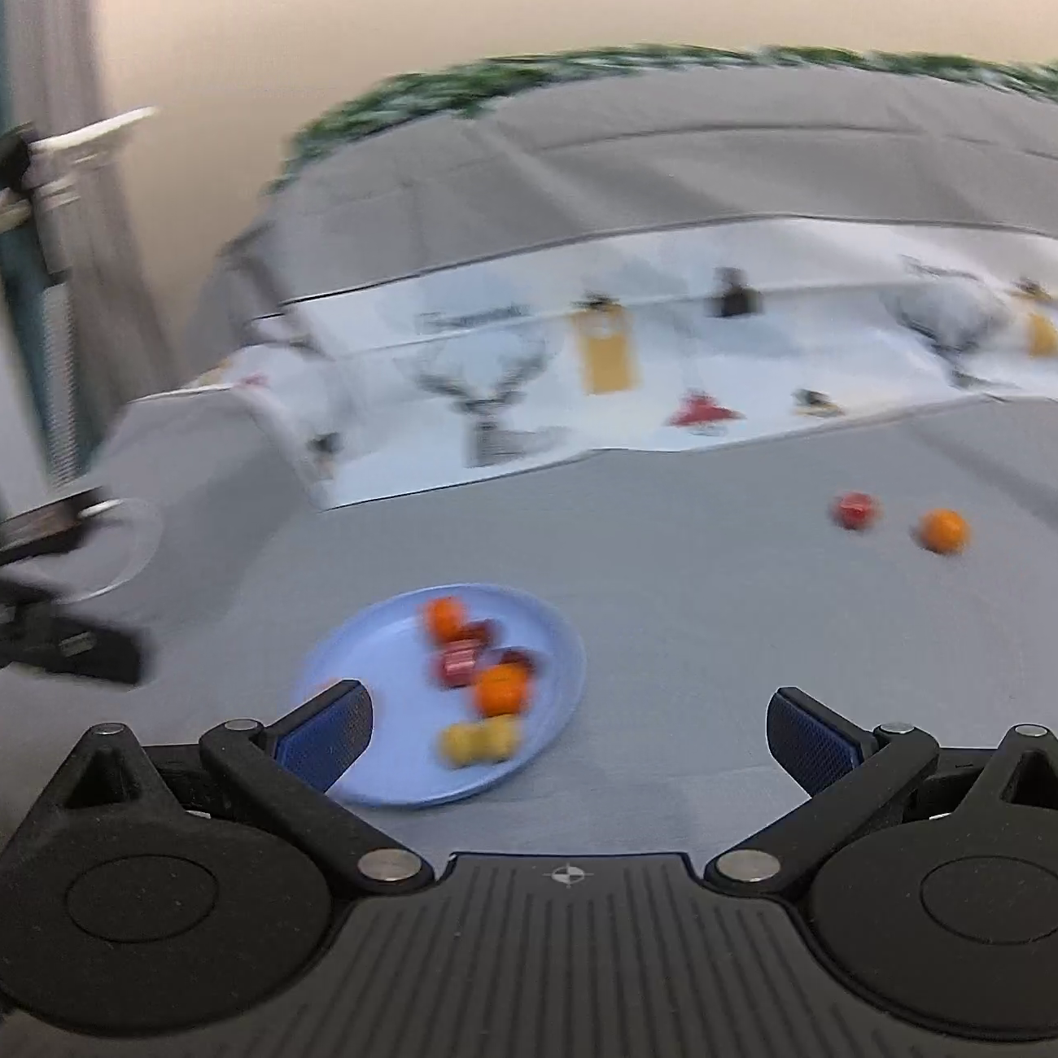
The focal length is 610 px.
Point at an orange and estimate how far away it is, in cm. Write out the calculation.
Position in the image: (501, 688)
Endpoints: (474, 692), (527, 686)
Span in the image = sqrt((527 - 474)^2 + (692 - 686)^2) = 53 px
True span: about 3.3 cm
Depth = focal length * true span / span in the image = 610 * 3.3 / 53 = 38.0 cm
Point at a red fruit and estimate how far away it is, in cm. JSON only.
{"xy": [854, 512], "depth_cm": 47.3}
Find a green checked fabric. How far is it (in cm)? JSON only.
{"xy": [379, 108], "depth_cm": 66.2}
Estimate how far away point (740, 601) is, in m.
0.43
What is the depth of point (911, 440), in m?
0.57
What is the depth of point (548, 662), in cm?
39.6
